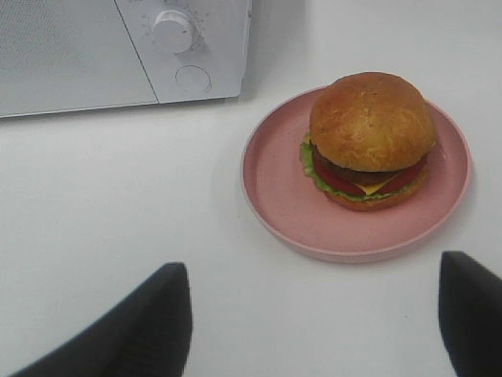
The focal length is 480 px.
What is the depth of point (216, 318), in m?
0.38
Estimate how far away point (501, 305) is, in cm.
9.0
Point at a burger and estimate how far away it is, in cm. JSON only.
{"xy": [367, 144], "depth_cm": 36.9}
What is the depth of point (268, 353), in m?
0.35
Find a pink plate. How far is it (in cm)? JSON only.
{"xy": [316, 225], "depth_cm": 42.0}
